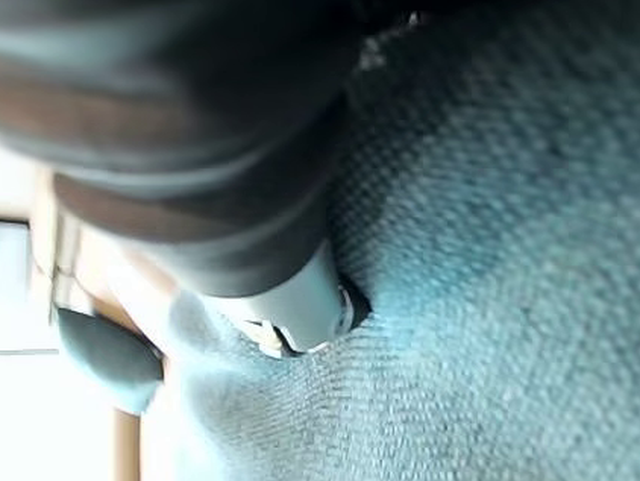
The spot at pixel (480,293) or the spot at pixel (357,14): which one is nearer the camera?

The spot at pixel (357,14)

nearer the camera? the spot at pixel (235,217) or the spot at pixel (417,458)

The spot at pixel (235,217)

What distance separates the spot at pixel (414,480) from the camera?

4.0 inches

